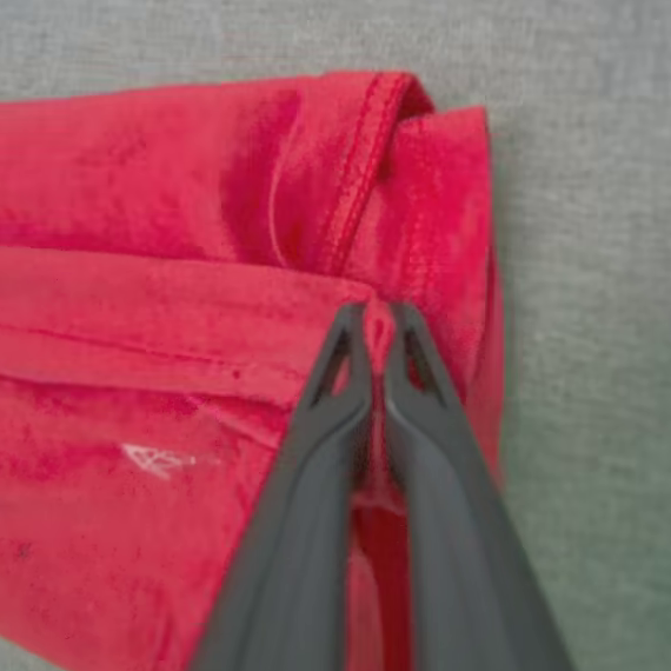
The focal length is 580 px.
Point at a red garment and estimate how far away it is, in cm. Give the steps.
Location: (8, 294)
Edge pixels: (48, 658), (63, 100)
Apparent size = sqrt((63 - 48)**2 + (658 - 100)**2) = 558 px
Real size ~ 14.0 cm
Depth = focal length * real size / apparent size = 580 * 14.0 / 558 = 14.6 cm
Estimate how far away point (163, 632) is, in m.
0.13
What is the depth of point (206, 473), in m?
0.13
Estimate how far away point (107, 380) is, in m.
0.13
